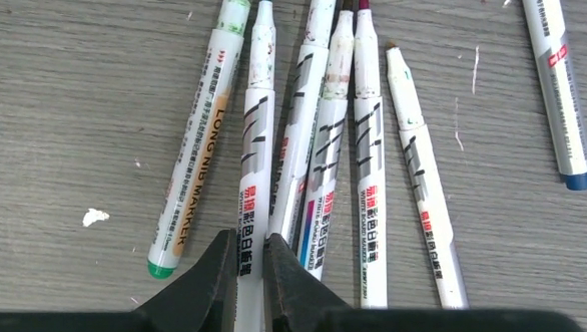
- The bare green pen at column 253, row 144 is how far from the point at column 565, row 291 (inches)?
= 5.9
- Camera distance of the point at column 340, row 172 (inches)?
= 6.6
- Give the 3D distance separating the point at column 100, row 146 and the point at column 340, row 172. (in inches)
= 3.5
